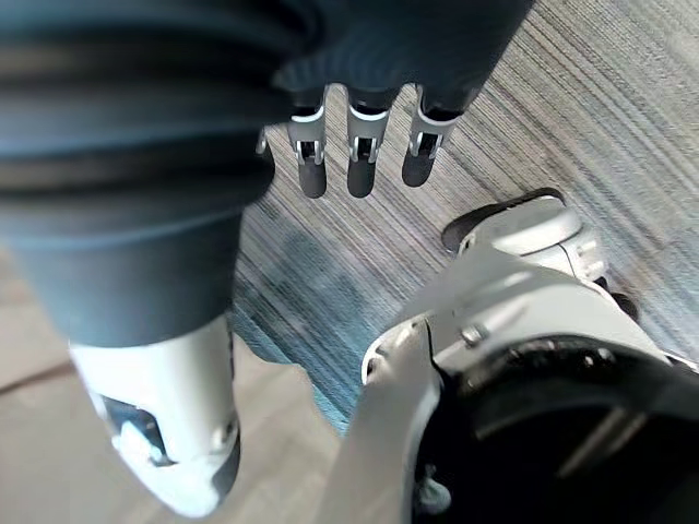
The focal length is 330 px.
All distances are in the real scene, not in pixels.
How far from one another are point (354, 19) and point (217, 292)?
0.054 m

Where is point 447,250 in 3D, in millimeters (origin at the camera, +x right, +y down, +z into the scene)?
(184, -42, 572)

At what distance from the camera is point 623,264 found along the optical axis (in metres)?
0.515

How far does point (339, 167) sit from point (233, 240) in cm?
55.5

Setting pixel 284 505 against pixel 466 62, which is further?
pixel 284 505

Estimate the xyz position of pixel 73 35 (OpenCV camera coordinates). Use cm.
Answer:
(-3.1, -2.8, 3.7)

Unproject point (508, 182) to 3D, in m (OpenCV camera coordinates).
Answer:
(0.270, -0.148, 0.531)

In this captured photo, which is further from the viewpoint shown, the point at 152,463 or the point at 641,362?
the point at 641,362

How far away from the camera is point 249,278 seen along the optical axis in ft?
2.153

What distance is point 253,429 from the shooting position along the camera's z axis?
1.104 feet

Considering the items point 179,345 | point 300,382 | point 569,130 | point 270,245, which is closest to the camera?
point 179,345

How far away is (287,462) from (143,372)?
32.8 centimetres

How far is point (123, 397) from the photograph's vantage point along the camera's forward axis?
2.66 inches

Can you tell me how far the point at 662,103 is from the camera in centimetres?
47.3

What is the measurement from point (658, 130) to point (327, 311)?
0.593m

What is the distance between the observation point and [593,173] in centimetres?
50.5

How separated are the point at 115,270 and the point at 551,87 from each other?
635mm

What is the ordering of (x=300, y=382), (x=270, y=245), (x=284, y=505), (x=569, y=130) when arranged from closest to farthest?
(x=284, y=505) → (x=300, y=382) → (x=569, y=130) → (x=270, y=245)

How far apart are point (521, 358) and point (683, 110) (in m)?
0.595

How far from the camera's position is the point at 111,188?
46 millimetres

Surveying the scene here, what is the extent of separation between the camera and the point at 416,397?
0.126 meters

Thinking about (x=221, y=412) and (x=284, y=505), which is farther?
(x=284, y=505)

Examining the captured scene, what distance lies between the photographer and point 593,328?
157mm
